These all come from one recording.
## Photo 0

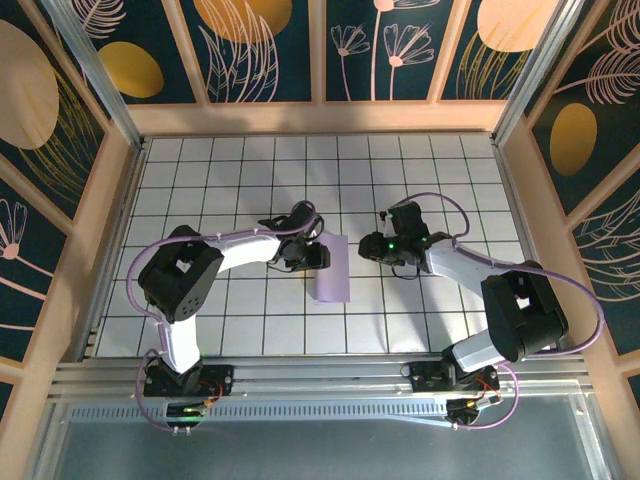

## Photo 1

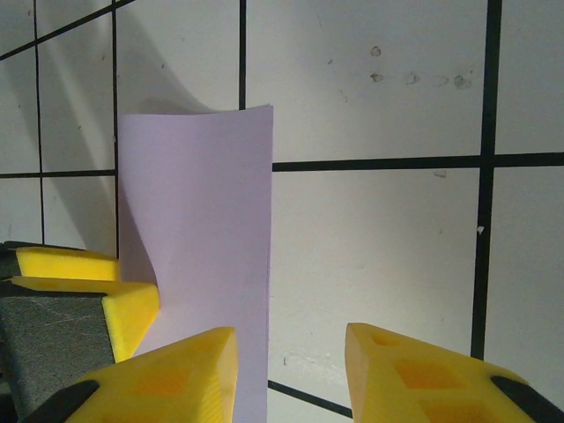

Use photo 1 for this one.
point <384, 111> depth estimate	127 mm
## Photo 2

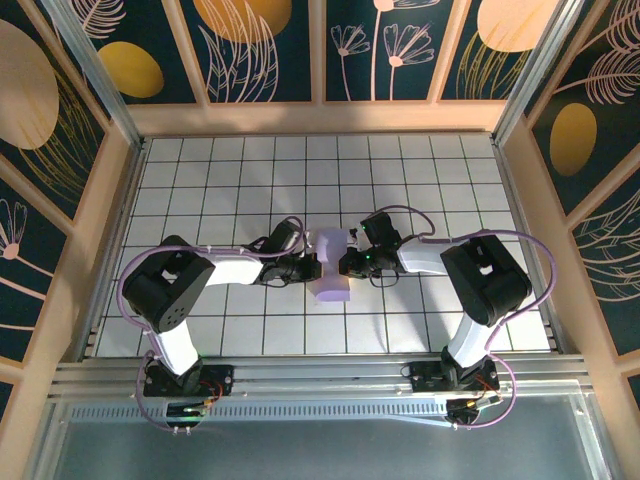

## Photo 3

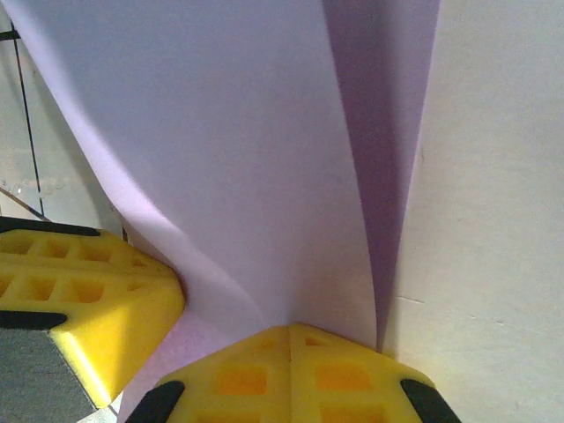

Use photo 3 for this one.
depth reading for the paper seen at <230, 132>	90 mm
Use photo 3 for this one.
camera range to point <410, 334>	72 mm
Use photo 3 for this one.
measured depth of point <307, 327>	86 mm
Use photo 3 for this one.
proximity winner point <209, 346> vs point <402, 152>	point <402, 152>
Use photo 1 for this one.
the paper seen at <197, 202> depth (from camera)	180 mm
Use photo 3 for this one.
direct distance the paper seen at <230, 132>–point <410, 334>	64 mm
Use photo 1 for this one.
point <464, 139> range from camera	114 mm
